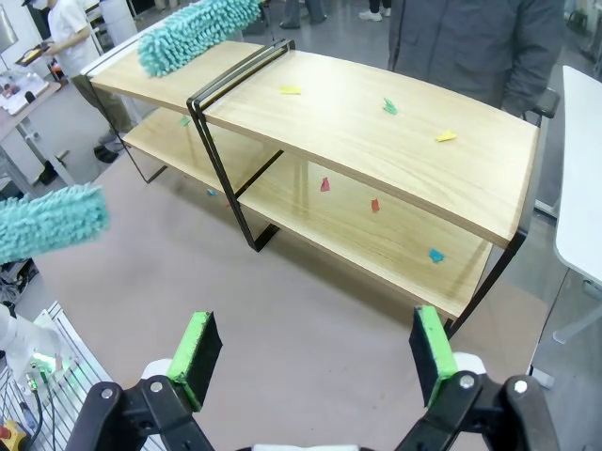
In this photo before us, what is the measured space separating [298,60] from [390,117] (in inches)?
7.76

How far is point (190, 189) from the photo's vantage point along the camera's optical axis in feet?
2.71

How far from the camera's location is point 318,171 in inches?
23.07

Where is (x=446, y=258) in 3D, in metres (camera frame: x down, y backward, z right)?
(0.039, -0.457, 0.207)

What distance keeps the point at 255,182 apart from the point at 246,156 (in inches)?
2.88

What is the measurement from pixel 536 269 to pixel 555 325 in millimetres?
314

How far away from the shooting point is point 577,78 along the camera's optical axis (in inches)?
43.04

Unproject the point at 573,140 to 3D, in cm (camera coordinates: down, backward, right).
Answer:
(-31.0, -85.8, 92.0)

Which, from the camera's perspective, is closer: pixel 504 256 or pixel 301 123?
pixel 504 256

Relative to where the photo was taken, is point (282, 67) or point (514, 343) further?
point (514, 343)

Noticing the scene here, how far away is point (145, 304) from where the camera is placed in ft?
2.13

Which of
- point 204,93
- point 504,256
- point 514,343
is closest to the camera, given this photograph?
point 504,256

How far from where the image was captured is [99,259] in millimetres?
731

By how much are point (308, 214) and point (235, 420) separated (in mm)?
366

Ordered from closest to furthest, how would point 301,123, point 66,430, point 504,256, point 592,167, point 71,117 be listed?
point 504,256 → point 301,123 → point 66,430 → point 592,167 → point 71,117

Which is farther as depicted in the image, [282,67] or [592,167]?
[592,167]

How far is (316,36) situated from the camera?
2.84m

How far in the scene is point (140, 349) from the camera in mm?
593

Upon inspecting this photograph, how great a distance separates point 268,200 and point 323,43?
8.940ft

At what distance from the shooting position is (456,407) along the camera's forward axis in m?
0.08

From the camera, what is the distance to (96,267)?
28.30 inches

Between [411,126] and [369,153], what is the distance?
0.07m

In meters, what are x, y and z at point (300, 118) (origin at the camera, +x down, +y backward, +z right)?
(-0.134, -0.387, -0.001)
